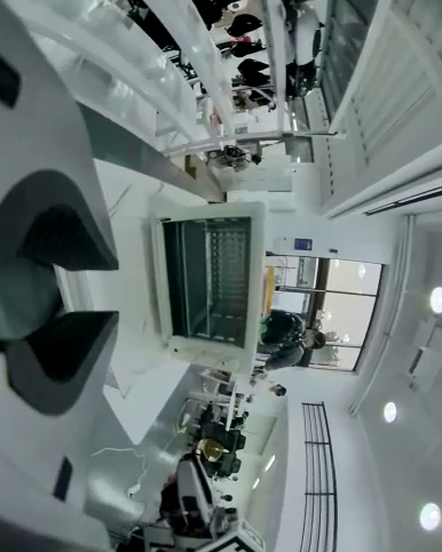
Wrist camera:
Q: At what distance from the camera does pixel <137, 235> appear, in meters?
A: 0.36 m.
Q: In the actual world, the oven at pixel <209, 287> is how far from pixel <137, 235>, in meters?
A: 0.34 m.
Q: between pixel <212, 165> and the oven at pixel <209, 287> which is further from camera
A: Pixel <212, 165>.
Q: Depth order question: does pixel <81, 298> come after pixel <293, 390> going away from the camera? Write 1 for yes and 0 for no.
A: 0
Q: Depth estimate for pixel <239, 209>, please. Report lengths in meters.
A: 0.34 m.
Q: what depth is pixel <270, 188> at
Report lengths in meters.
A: 3.80 m.
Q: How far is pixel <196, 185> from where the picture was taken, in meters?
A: 2.56 m.
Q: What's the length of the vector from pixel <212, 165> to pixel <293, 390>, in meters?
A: 6.85 m.
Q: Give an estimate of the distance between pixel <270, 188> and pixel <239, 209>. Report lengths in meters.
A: 4.10 m.
